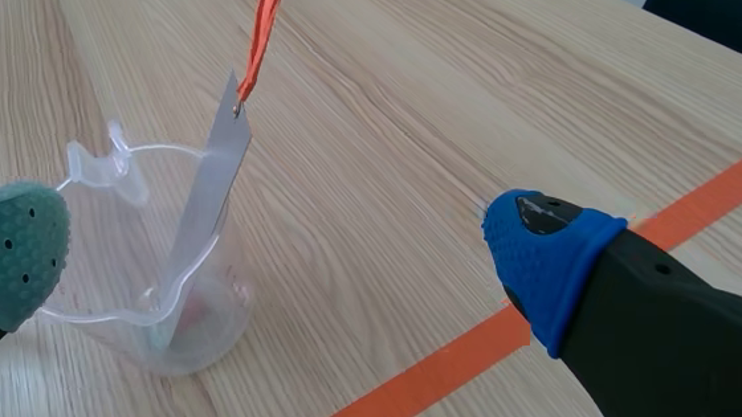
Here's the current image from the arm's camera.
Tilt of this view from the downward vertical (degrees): 39
